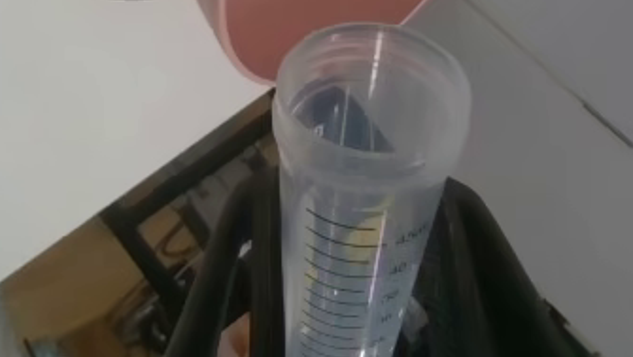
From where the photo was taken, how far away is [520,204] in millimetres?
592

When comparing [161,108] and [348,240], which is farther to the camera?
[161,108]

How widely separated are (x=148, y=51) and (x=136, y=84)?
0.020 metres

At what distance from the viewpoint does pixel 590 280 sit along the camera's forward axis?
1.855 ft

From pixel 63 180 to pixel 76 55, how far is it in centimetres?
8.8

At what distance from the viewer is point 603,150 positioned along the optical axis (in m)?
0.435

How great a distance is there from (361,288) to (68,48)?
0.208 m

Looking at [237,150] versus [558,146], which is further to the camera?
[237,150]

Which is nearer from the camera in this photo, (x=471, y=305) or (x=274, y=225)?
(x=471, y=305)

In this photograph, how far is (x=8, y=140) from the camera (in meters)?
0.288

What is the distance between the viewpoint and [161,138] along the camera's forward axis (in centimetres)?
37.6

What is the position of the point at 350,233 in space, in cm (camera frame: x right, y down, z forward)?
(0.6, 1.0, 11.2)

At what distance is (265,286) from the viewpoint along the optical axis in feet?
0.331

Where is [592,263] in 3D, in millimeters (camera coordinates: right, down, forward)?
(244, 76, 545)

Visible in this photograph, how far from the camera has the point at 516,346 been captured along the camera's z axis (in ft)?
0.283

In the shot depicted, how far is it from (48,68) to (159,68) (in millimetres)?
65

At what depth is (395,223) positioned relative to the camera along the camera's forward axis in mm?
110
